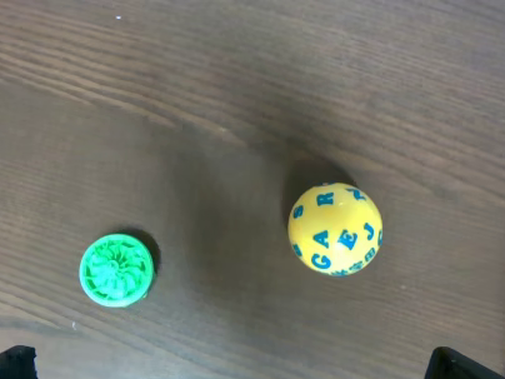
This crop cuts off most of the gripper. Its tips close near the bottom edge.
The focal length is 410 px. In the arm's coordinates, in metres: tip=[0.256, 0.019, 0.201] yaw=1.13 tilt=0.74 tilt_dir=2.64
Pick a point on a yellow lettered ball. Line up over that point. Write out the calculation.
Yellow lettered ball: at (335, 227)
Where the gripper would land: (208, 352)
Gap right in the image ≈ 0.080 m
Gap up in the image ≈ 0.079 m
Image right, in the arm's axes = (cos(yaw), sin(yaw)) = (cos(1.13), sin(1.13)) = (0.427, 0.904)
Image up, in the arm's axes = (-sin(yaw), cos(yaw)) = (-0.904, 0.427)
Move = gap right · image right + gap up · image up = 0.080 · (0.427, 0.904) + 0.079 · (-0.904, 0.427) = (-0.037, 0.106) m
Goal = tip + move = (0.256, 0.019) + (-0.037, 0.106) = (0.219, 0.125) m
Length of the move = √((-0.037)² + 0.106²) = 0.112 m
Lined up already (within 0.02 m)? 0.112 ≥ 0.02, so no
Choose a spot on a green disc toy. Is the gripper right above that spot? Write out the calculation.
Green disc toy: at (115, 273)
Where the gripper would land: (208, 352)
Gap right in the image ≈ -0.066 m
Gap up in the image ≈ 0.053 m
Image right, in the arm's axes = (cos(yaw), sin(yaw)) = (cos(1.13), sin(1.13)) = (0.427, 0.904)
Image up, in the arm's axes = (-sin(yaw), cos(yaw)) = (-0.904, 0.427)
Move = gap right · image right + gap up · image up = -0.066 · (0.427, 0.904) + 0.053 · (-0.904, 0.427) = (-0.076, -0.037) m
Goal = tip + move = (0.256, 0.019) + (-0.076, -0.037) = (0.180, -0.018) m
Length of the move = √((-0.076)² + (-0.037)²) = 0.085 m
Lined up (within 0.02 m)? 0.085 ≥ 0.02, so no
